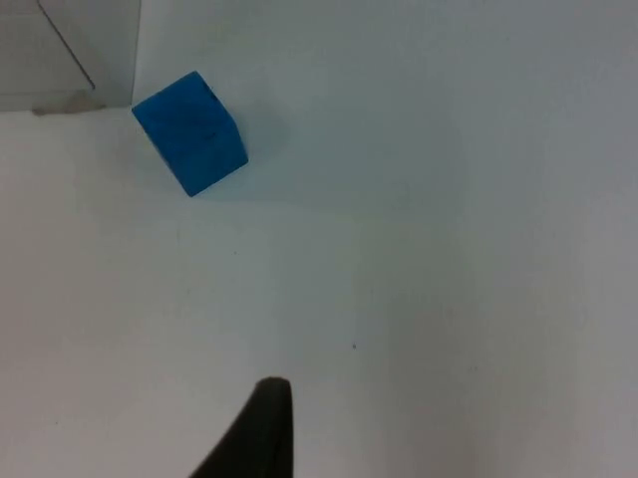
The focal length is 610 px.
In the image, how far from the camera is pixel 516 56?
44.9 centimetres

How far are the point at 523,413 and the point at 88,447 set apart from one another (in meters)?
0.26

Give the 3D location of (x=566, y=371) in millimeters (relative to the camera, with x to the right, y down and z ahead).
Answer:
(149, 69, 368)

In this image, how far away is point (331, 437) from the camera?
1.183 ft

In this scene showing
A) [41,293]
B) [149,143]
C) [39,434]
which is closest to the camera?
[39,434]

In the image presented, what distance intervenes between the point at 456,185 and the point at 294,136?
0.388 ft

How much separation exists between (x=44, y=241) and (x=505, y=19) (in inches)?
14.57

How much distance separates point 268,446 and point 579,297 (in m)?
0.34

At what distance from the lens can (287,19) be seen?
470 millimetres

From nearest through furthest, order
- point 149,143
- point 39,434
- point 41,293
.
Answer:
point 39,434 → point 41,293 → point 149,143

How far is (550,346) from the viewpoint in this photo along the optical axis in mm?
374

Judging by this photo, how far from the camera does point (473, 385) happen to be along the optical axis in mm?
367

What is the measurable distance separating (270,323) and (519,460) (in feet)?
0.55

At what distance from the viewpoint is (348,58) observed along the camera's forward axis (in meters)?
0.46

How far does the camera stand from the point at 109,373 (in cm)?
38.0

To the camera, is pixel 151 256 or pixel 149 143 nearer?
pixel 151 256

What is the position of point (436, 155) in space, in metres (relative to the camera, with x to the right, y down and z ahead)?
(0.082, -0.070, 0.423)

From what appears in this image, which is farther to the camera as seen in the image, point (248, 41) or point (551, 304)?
point (248, 41)

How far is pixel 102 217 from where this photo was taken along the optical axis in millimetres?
418

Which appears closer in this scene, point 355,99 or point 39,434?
point 39,434

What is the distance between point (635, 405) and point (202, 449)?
0.26 meters

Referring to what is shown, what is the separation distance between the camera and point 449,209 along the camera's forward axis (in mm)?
409

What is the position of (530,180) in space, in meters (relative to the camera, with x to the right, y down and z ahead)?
(0.144, -0.051, 0.413)
